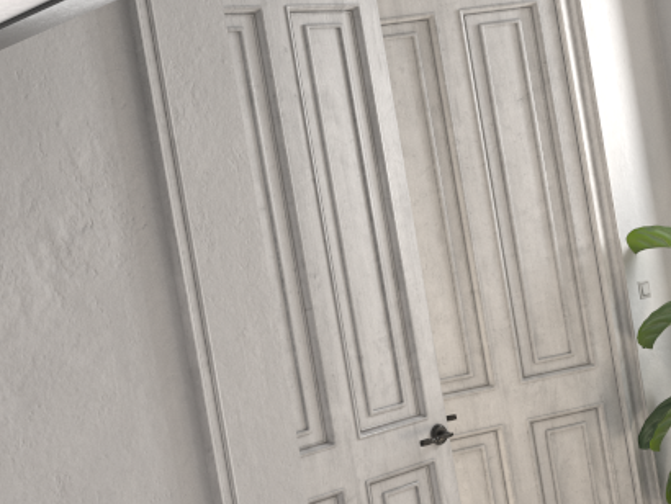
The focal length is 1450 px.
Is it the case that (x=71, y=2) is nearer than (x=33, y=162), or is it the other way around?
(x=71, y=2)

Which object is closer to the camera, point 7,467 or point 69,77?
point 7,467

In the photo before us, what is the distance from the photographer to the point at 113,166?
474cm

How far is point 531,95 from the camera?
6342 millimetres

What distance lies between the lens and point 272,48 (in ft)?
17.3

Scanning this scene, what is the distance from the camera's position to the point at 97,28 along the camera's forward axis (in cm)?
476

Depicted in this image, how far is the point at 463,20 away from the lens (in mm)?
6266

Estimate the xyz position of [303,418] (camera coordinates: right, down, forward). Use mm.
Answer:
(-116, 601, 5222)

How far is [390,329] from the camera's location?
5550 mm

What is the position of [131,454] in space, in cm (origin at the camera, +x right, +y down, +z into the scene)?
(-66, 66, 467)

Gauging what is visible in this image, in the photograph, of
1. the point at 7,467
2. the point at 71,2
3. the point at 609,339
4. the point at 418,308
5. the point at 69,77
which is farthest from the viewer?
the point at 609,339

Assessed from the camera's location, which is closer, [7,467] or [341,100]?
[7,467]

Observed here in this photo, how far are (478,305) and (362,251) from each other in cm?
90

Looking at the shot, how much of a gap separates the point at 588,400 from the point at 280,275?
1.81 meters

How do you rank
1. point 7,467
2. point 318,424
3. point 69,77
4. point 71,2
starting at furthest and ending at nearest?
1. point 318,424
2. point 69,77
3. point 7,467
4. point 71,2

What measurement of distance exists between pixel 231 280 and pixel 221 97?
2.11 feet

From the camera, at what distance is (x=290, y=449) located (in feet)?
16.8

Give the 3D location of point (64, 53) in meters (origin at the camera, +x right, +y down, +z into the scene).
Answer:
(-0.87, -0.64, 4.66)

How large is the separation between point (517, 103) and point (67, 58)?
2343mm

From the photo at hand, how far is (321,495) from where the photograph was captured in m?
5.21

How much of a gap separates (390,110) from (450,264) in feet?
2.78

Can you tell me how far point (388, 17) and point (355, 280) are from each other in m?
1.28

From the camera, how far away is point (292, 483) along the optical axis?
5100 millimetres
